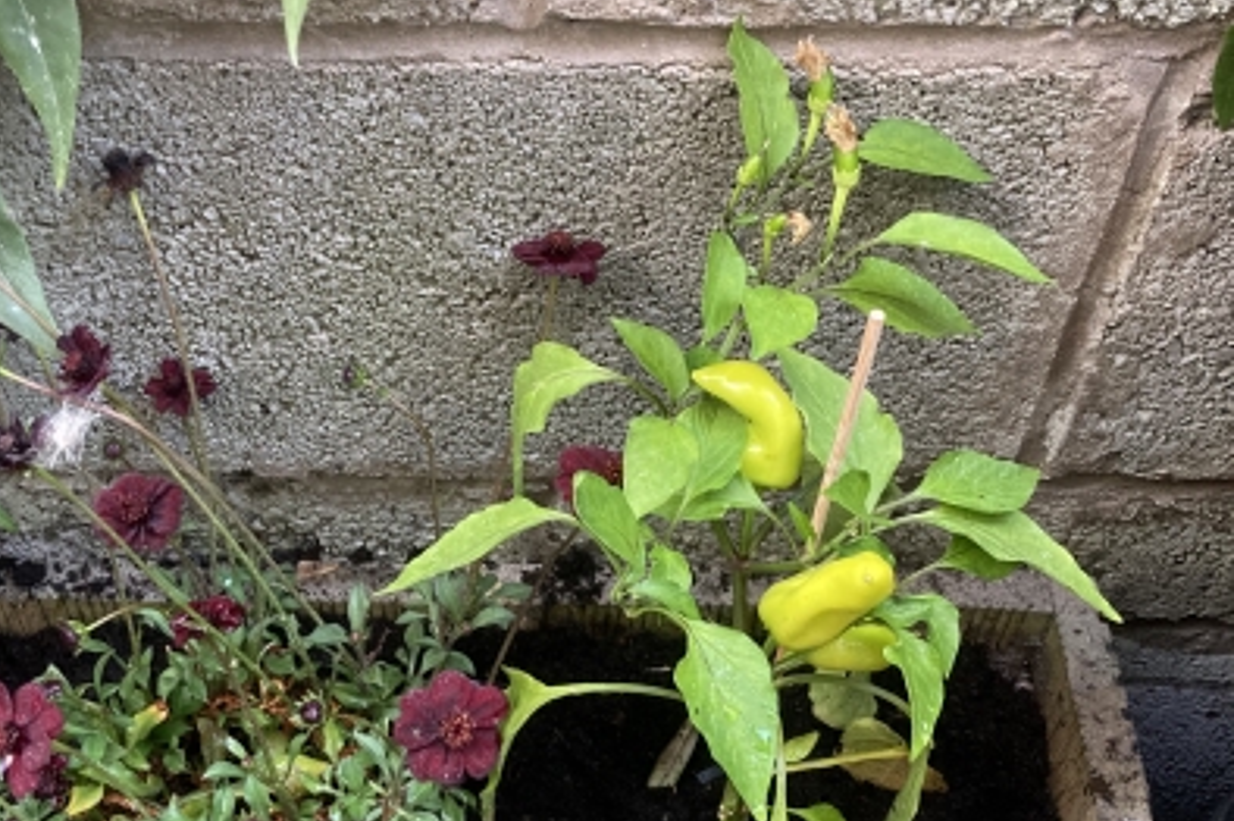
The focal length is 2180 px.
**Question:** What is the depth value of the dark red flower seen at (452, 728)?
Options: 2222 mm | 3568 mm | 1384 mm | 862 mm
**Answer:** 862 mm

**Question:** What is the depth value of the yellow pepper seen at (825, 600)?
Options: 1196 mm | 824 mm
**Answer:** 824 mm

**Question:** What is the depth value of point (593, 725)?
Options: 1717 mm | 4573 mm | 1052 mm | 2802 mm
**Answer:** 1052 mm

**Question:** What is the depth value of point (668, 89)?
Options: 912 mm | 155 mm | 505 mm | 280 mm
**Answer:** 912 mm

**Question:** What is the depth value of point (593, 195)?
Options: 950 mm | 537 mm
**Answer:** 950 mm

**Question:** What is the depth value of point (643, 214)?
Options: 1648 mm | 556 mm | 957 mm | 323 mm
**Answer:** 957 mm

